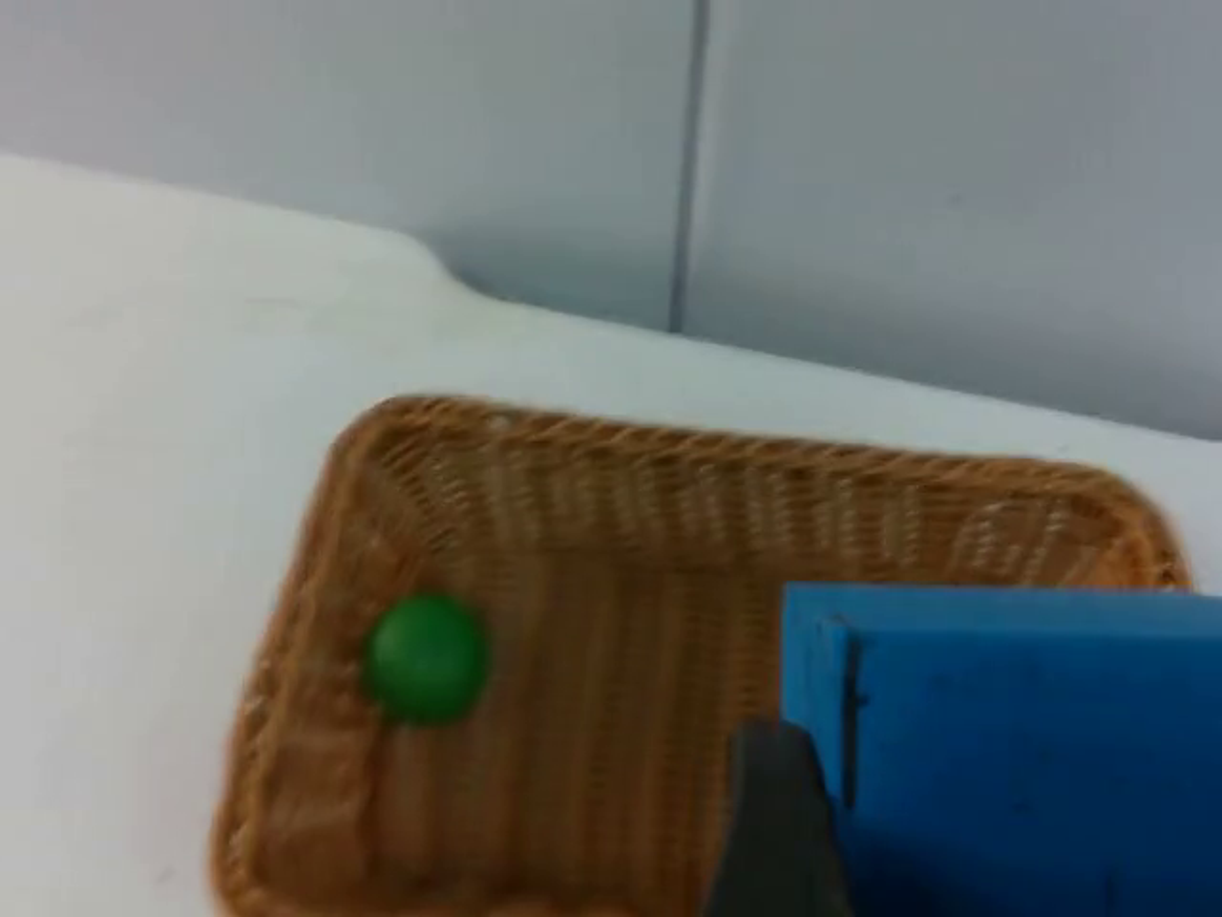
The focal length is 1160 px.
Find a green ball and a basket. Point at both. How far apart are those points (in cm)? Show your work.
Green ball: at (426, 650), depth ≈ 38.7 cm
Basket: at (625, 554), depth ≈ 44.8 cm
Difference across the image ≈ 7.3 cm
Depth difference = 44.8 − 38.7 = 6.1 cm
Total distance = √(difference across the image² + depth difference²) = √(7.3² + 6.1²) = 9.5 cm
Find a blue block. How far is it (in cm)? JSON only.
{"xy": [1020, 740], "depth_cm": 10.6}
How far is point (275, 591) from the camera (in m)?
0.456
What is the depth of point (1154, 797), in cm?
10.4
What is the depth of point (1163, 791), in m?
0.104
